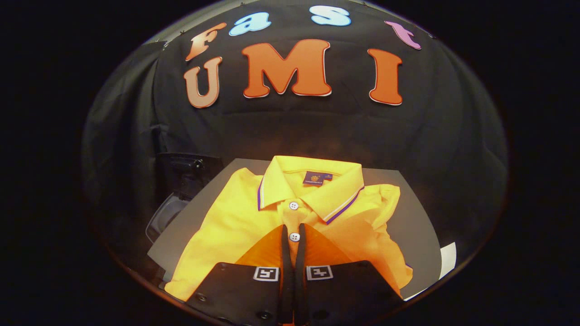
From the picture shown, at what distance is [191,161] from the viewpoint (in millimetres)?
398

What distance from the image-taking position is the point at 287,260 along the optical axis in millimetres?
80

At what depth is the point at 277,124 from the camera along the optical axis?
0.70m

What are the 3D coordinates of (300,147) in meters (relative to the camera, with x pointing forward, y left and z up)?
(0.749, -0.033, 0.103)

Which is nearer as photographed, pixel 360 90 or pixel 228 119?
pixel 360 90

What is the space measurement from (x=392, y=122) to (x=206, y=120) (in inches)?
41.31

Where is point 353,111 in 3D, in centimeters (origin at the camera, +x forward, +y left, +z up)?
(60.3, -27.7, 28.9)

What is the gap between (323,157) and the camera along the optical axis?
0.77 metres

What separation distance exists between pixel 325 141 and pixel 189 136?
92.0 cm

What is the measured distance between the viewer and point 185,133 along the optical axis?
824mm

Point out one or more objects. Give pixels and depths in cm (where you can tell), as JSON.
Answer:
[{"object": "white button", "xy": [294, 237]}, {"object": "folded yellow polo shirt", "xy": [235, 226], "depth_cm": 15.3}, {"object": "small dark washing machine", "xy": [165, 215]}, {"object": "grey board", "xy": [412, 217]}]

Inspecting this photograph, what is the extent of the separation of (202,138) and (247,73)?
1.828 feet

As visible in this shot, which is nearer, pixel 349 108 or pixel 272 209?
pixel 272 209

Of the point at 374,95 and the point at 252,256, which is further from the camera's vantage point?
the point at 374,95

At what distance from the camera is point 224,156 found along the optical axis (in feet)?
2.83

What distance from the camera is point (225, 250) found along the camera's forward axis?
0.389 feet

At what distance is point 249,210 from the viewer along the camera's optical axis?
18.1cm

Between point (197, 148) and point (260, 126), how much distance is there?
551 mm
